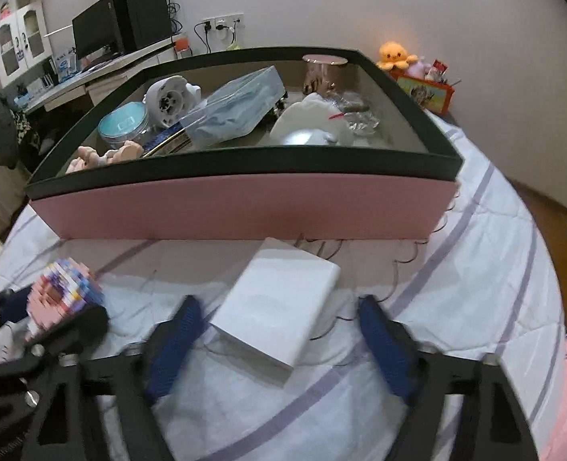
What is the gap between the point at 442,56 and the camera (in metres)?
0.828

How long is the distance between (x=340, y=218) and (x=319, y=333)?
5.7 centimetres

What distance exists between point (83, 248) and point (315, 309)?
0.165m

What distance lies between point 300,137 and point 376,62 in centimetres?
127.7

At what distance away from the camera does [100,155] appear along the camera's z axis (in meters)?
0.184

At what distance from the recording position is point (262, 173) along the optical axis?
0.101 meters

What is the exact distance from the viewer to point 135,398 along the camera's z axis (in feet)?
0.158

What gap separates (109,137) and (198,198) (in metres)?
0.140

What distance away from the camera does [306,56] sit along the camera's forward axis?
205 mm

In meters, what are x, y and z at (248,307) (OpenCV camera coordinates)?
(-0.014, 0.031, 0.096)

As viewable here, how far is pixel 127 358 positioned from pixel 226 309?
45 millimetres

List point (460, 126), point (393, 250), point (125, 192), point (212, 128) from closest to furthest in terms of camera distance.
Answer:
point (125, 192) → point (393, 250) → point (212, 128) → point (460, 126)

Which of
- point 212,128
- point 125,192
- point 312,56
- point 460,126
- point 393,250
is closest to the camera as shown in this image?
point 125,192

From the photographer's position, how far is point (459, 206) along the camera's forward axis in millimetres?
149

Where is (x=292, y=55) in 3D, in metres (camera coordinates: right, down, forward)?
(0.011, -0.208, 0.240)

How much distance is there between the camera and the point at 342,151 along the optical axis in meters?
0.093

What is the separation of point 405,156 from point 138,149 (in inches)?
6.56

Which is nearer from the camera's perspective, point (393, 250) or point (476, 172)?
point (393, 250)

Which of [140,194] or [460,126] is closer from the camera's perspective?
[140,194]

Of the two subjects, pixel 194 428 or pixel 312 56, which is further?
pixel 312 56

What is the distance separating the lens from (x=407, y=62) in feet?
2.651

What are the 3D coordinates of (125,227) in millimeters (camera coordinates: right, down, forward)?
(-97, -2, 130)

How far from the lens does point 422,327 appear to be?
0.103 metres
